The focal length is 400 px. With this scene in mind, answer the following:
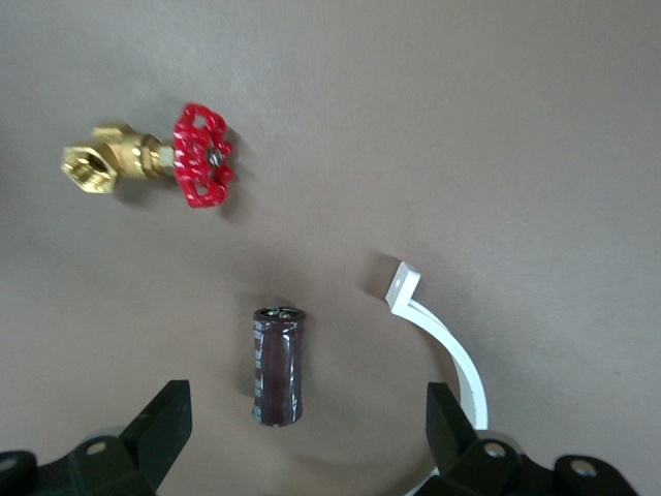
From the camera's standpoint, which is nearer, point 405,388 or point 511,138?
point 511,138

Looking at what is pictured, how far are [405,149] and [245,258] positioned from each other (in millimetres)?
112

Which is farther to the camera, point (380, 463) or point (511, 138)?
point (380, 463)

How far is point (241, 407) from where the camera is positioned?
9.83 inches

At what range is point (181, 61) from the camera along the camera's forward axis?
0.708ft

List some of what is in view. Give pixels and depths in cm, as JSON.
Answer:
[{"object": "red-handled brass valve", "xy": [156, 159], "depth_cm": 19.6}, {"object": "dark brown electrolytic capacitor", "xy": [277, 364], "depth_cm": 21.9}]

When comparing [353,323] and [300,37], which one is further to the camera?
[353,323]

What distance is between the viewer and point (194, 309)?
0.782 feet

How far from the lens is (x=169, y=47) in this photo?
214 mm

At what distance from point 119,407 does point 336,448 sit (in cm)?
13.8

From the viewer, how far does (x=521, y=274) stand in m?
0.243

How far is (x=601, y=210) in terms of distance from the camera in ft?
0.784

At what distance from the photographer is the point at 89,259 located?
0.757ft

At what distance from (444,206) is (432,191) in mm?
11

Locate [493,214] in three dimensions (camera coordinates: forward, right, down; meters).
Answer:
(0.237, 0.094, -0.023)

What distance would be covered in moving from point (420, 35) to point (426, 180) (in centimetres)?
7.9

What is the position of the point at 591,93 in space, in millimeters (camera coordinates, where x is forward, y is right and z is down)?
(228, 148, -91)

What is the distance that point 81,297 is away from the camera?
9.21 inches
